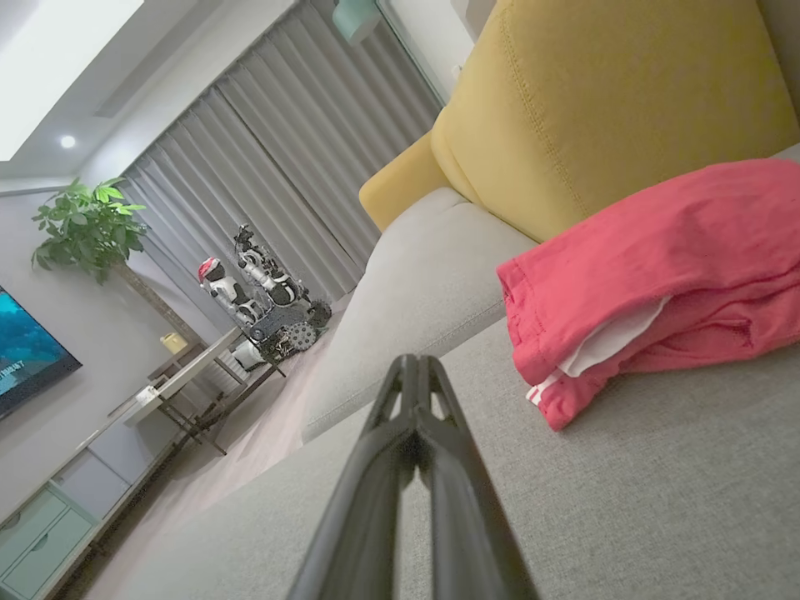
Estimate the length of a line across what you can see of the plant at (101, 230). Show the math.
Real size ≈ 73.5 cm
Edge pixels: (39, 229), (145, 231)
Size in the image = √((145 - 39)² + (231 - 229)²) = 106 px
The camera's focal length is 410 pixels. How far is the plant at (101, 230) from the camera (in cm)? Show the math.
Distance = focal length · real size / size in the image = 410 · 73.5 / 106 = 284.3 cm
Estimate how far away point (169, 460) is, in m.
2.88
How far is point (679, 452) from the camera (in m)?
0.20
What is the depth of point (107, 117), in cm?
324.8
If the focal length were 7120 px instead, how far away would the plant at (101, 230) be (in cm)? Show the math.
Distance = focal length · real size / size in the image = 7120 · 73.5 / 106 = 4937.0 cm
